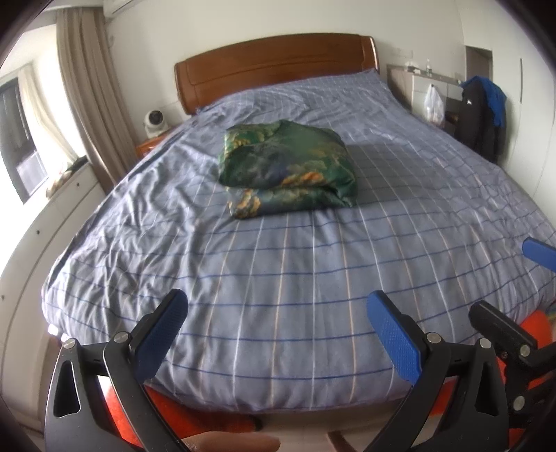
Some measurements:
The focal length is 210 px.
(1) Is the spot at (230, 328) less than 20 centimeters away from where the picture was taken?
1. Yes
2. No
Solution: 2.
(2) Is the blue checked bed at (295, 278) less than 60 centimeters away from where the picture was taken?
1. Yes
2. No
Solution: 1.
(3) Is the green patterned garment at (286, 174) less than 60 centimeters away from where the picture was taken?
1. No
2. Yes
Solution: 2.
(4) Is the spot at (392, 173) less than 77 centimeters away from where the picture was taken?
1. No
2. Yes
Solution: 2.
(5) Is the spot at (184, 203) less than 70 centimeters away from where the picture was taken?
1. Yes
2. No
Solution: 1.
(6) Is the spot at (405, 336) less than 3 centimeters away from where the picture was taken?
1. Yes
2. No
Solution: 2.
